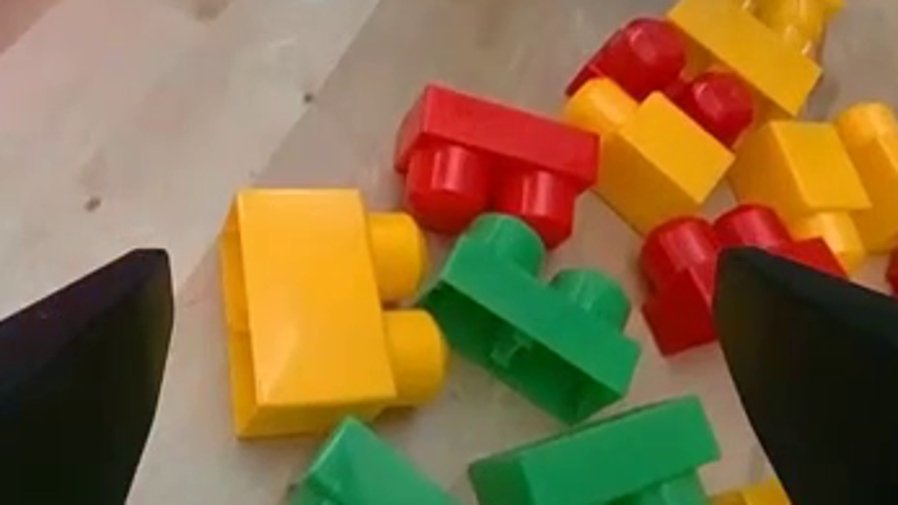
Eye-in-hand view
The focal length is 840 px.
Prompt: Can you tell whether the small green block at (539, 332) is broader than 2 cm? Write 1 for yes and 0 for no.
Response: 1

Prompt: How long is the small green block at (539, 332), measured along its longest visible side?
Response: 6.4 cm

